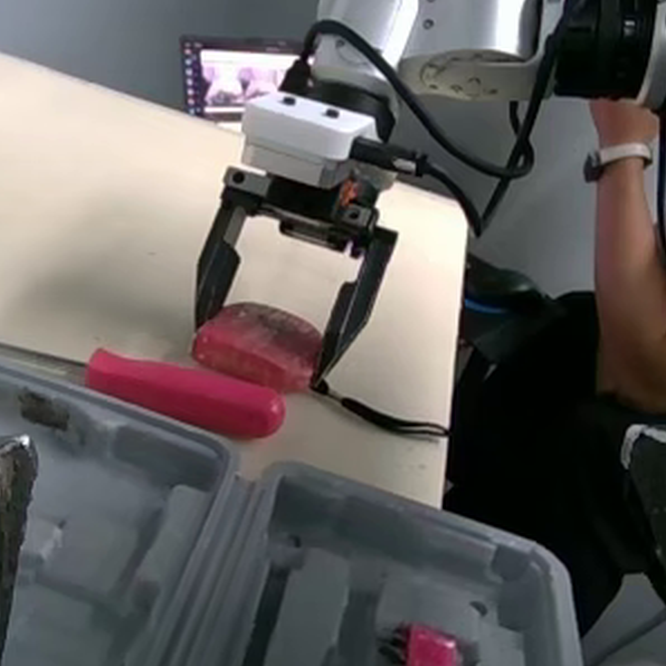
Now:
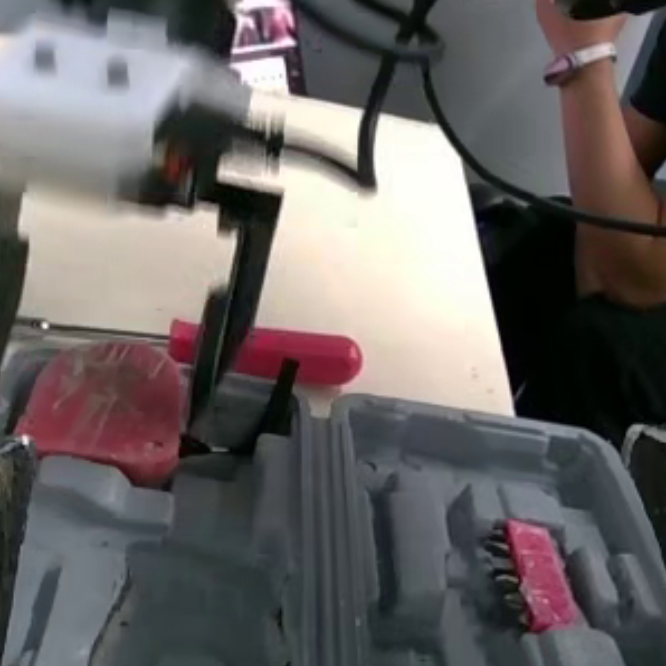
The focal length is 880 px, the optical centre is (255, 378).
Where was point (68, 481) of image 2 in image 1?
out of view
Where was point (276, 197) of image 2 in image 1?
moved
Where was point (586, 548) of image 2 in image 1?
out of view
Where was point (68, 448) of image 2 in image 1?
out of view
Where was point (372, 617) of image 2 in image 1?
out of view
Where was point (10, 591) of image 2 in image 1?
on the gripper
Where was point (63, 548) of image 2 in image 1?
out of view
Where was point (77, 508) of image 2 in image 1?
out of view
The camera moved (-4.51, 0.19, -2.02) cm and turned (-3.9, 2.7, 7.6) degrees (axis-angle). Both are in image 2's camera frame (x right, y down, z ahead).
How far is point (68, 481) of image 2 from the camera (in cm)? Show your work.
Same point in image 1: out of view, so can't triangulate
Estimated depth ≈ 28.7 cm
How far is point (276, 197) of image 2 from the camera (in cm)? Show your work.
Same point in image 1: it moved, so can't triangulate
Estimated depth ≈ 29.4 cm
